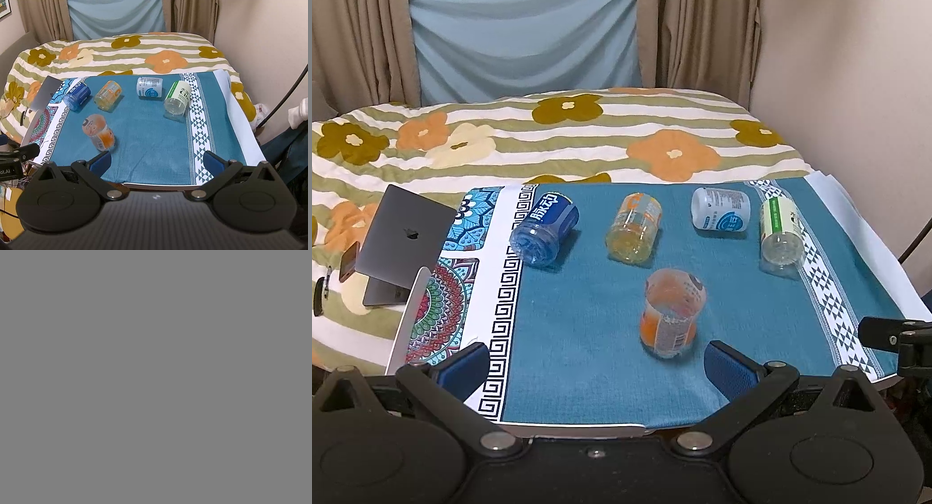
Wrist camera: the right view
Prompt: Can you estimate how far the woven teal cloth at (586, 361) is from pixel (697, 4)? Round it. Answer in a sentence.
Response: The distance from pixel (697, 4) to the woven teal cloth at (586, 361) is 1.57 m.

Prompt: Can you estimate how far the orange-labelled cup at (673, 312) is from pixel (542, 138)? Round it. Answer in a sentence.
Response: The distance from pixel (542, 138) to the orange-labelled cup at (673, 312) is 0.90 m.

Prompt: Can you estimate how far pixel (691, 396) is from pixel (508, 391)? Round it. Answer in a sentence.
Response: The distance from pixel (508, 391) to pixel (691, 396) is 0.19 m.

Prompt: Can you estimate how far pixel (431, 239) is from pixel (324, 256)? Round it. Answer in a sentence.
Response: The distance from pixel (324, 256) to pixel (431, 239) is 0.39 m.

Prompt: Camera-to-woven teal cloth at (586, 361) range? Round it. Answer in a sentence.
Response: The woven teal cloth at (586, 361) lies at roughly 0.34 m from the camera.

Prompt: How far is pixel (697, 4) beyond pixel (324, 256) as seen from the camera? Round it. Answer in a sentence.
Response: Pixel (697, 4) sits deeper in the scene than pixel (324, 256), by 0.53 m.

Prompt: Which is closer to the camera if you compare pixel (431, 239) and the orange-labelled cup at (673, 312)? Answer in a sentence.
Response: Checking pixel (431, 239) against the orange-labelled cup at (673, 312), the one with less depth is the orange-labelled cup at (673, 312).

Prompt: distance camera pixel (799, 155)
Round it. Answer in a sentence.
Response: Pixel (799, 155) appears at a camera distance of 0.95 m.

